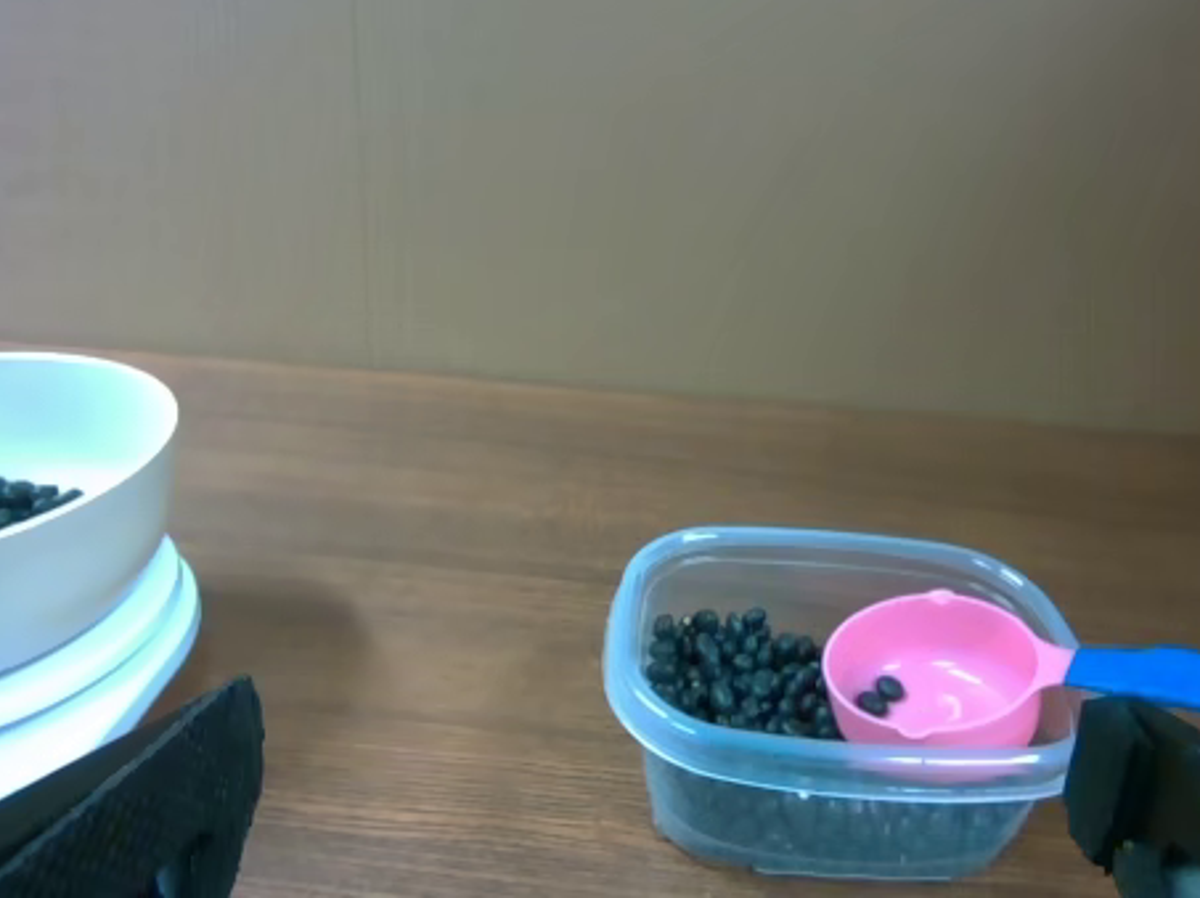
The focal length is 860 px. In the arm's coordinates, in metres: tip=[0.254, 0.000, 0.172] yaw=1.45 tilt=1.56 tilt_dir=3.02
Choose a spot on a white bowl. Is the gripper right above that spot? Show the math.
White bowl: pixel (49, 419)
Going straight down, the gripper lands: below the image
Offset right in the image: about -0.267 m
Offset up in the image: about 0.260 m
Image right, in the arm's axes = (cos(yaw), sin(yaw)) = (cos(1.45), sin(1.45)) = (0.121, 0.993)
Image up, in the arm's axes = (-sin(yaw), cos(yaw)) = (-0.993, 0.121)
Move = offset right * image right + offset up * image up = -0.267 * (0.121, 0.993) + 0.260 * (-0.993, 0.121) = (-0.290, -0.234) m
Target = tip + move = (0.254, 0.000) + (-0.290, -0.234) = (-0.036, -0.234) m
Distance to move = sqrt((-0.290)^2 + (-0.234)^2) = 0.373 m
Lined up (within 0.02 m)? 0.373 >= 0.02, so no
